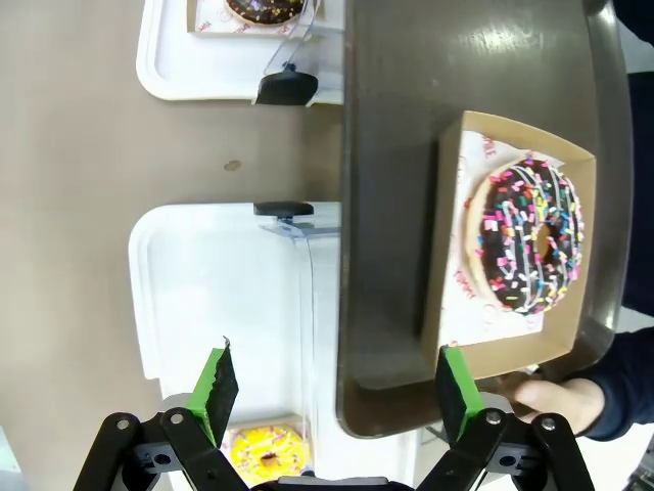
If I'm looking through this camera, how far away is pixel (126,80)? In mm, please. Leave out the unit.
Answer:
321
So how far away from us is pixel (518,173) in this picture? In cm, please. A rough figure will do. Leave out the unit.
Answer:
22
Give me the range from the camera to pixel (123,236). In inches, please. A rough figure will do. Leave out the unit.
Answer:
14
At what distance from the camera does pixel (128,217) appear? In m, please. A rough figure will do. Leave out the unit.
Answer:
0.35
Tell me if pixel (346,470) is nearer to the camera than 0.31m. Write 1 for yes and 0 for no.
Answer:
0
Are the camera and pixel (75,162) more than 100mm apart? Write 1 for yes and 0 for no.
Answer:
1
